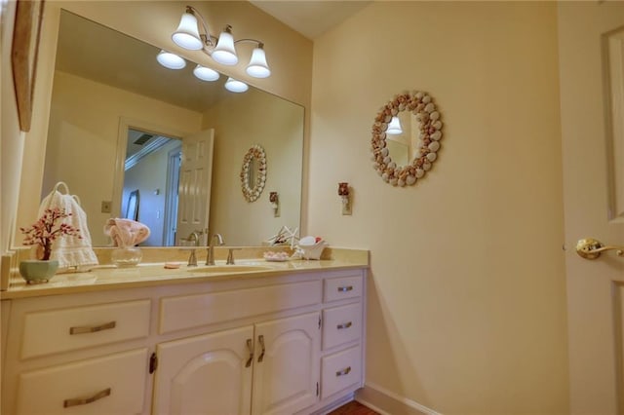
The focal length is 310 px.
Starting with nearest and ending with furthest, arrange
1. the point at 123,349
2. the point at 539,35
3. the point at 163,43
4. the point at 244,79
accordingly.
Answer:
the point at 123,349
the point at 539,35
the point at 163,43
the point at 244,79

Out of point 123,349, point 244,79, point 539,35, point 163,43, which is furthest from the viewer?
point 244,79

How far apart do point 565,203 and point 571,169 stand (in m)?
0.12

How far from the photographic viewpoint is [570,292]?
1.07 metres

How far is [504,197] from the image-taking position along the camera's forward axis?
138 centimetres

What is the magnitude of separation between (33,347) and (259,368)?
801 millimetres

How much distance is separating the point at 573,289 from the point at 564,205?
0.99 feet

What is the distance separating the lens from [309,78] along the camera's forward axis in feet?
7.95

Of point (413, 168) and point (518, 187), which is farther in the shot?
point (413, 168)

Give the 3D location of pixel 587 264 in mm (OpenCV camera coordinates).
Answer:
(924, 191, 1032)

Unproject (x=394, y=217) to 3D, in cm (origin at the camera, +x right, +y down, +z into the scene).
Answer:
(48, 6, 178)

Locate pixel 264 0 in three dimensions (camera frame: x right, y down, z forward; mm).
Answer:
(-316, -1385, 2057)

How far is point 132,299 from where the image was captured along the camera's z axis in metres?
1.03

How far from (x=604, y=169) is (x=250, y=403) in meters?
1.60

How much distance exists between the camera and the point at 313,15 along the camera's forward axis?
2176 millimetres

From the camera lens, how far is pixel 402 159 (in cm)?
177

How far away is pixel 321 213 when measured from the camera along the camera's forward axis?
87.7 inches

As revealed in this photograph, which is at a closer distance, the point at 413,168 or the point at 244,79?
the point at 413,168

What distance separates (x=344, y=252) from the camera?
78.7 inches

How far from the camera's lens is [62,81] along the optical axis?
1.39 meters

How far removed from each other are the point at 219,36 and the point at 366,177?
1.25 m

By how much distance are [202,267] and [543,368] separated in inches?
62.0

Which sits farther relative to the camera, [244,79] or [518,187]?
[244,79]
